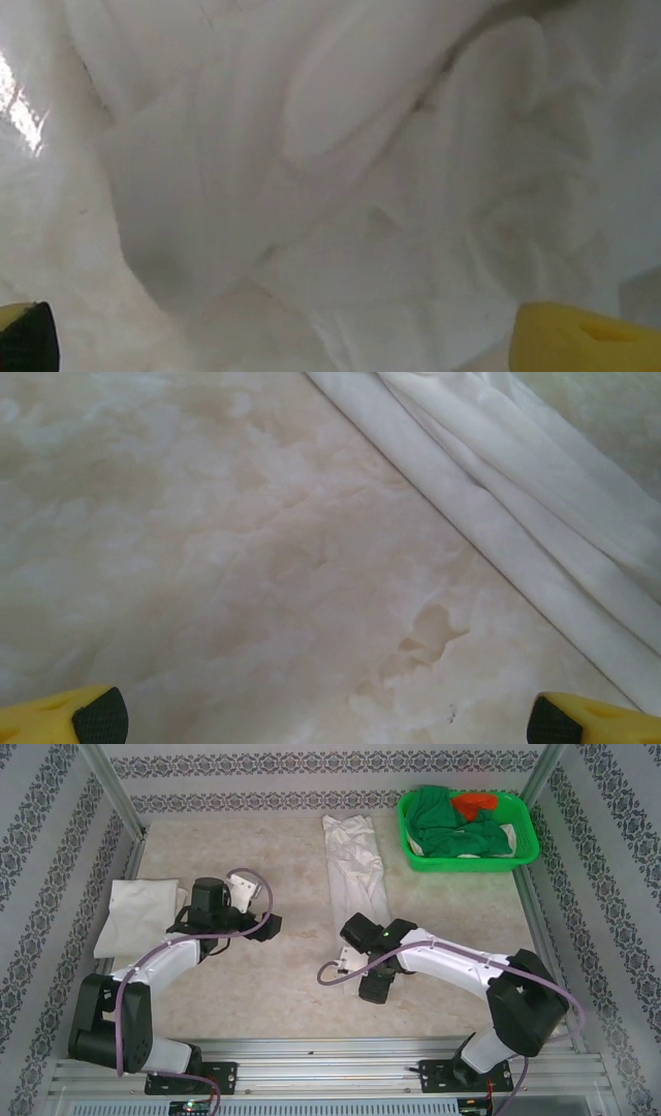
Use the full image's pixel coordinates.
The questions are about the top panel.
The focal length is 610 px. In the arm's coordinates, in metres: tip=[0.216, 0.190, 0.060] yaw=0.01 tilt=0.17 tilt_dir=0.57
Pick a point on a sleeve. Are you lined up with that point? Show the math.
Sleeve: at (404, 81)
Where the gripper would land: (253, 196)
Error right in the picture ≈ 0.031 m
Error up in the picture ≈ 0.026 m
Picture right, in the arm's axes = (cos(yaw), sin(yaw)) = (cos(0.01), sin(0.01)) = (1.000, 0.010)
Picture up, in the arm's axes = (-sin(yaw), cos(yaw)) = (-0.010, 1.000)
Move = error right × picture right + error up × picture up = 0.031 × (1.000, 0.010) + 0.026 × (-0.010, 1.000) = (0.031, 0.026) m
New position = tip + move = (0.216, 0.190) + (0.031, 0.026) = (0.247, 0.216) m
Distance to move = √(0.031² + 0.026²) = 0.040 m
Lined up (within 0.02 m)? 0.040 ≥ 0.02, so no
